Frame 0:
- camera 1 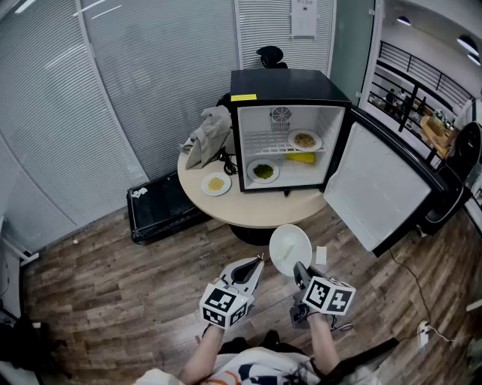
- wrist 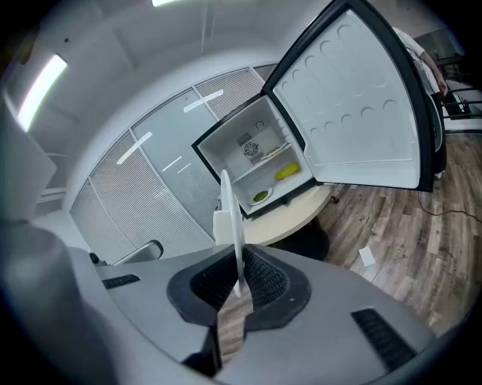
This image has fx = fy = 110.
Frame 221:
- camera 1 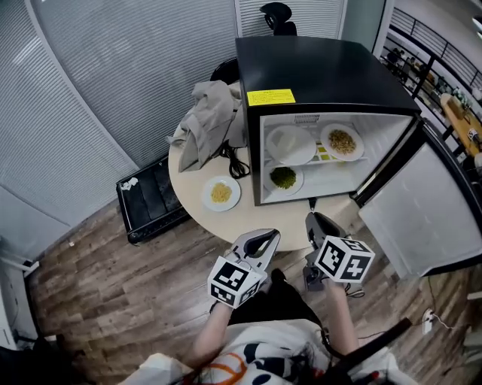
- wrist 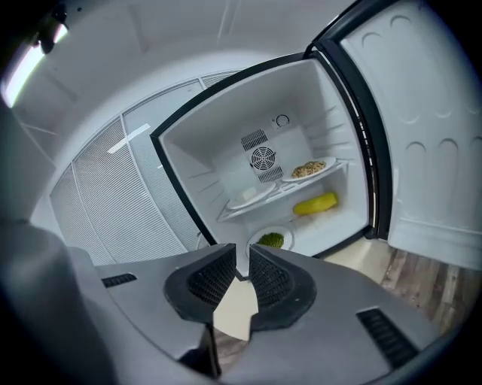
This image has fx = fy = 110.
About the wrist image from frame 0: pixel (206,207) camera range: 1503 millimetres.
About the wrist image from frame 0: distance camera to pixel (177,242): 1462 millimetres.
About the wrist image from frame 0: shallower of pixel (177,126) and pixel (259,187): Pixel (259,187).
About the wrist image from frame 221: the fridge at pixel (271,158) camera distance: 377 millimetres.
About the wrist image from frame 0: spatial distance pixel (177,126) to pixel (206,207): 1219 millimetres.
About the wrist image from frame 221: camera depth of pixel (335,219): 282 millimetres.
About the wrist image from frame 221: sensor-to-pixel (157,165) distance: 1066 millimetres.
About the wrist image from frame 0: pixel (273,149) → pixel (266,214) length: 323 millimetres.
